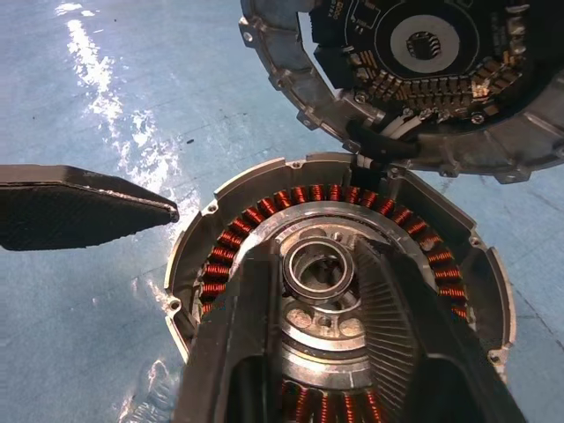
distance camera to the spot at (288, 243):
10.7 cm
the spot at (285, 168) z-depth:
12.5 cm
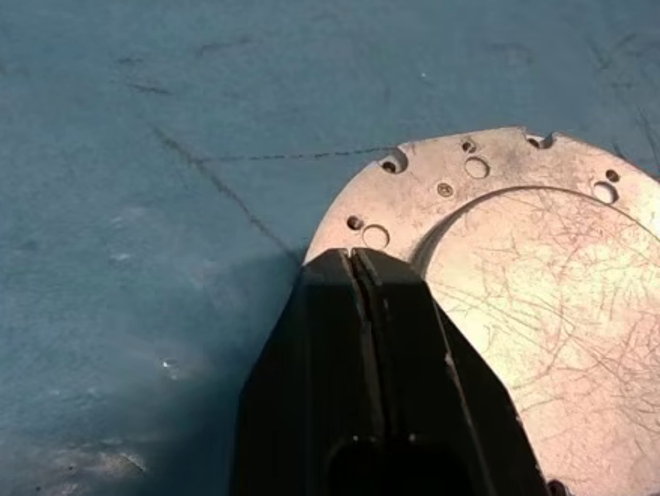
distance camera to the spot at (424, 92):
21.0 cm
the spot at (618, 98) z-depth:
26.2 cm
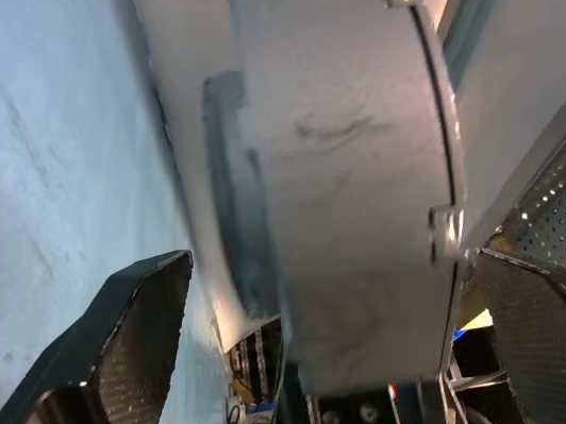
distance camera to the spot at (420, 52):
7.9 cm
the spot at (549, 293) z-depth:
7.3 cm
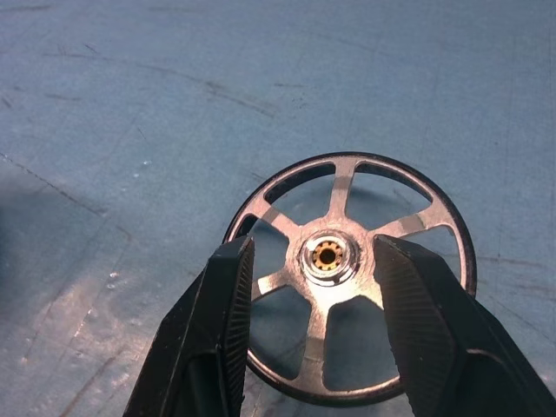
distance camera to the spot at (356, 32):
21.2 cm
the spot at (213, 390) z-depth:
6.0 cm
